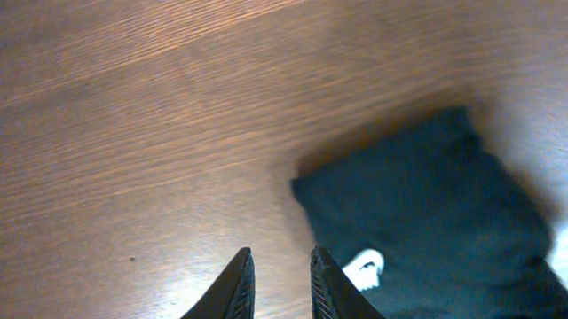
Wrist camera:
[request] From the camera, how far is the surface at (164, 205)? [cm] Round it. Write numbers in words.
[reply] Twenty-five centimetres.
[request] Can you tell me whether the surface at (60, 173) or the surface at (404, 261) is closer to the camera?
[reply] The surface at (404, 261).
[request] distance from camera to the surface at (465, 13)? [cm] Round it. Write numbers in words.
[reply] Twenty-one centimetres.
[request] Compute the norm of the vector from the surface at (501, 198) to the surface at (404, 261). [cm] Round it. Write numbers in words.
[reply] Eight centimetres.
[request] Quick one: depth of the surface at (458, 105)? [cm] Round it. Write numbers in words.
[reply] Twenty-two centimetres.
